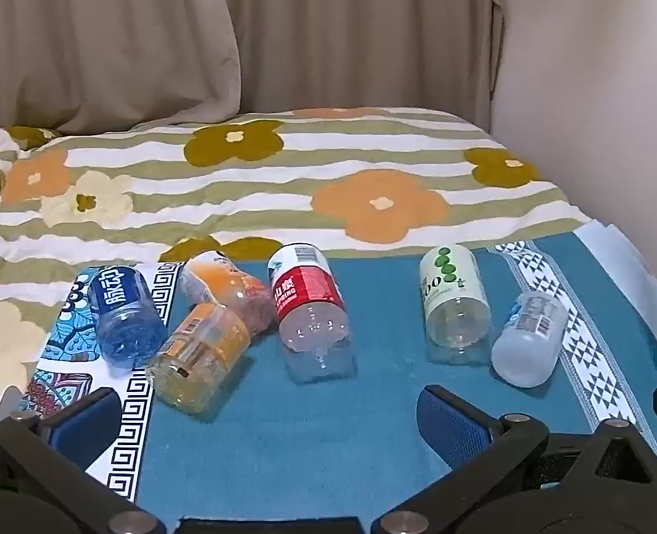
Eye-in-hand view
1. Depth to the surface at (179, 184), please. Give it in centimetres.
101.9 centimetres
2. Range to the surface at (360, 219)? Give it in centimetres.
91.5 centimetres
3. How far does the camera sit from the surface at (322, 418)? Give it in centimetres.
35.7 centimetres
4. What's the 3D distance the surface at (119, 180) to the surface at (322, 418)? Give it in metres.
0.918 metres
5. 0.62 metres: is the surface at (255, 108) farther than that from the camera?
yes
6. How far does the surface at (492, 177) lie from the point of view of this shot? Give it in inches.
41.2 inches
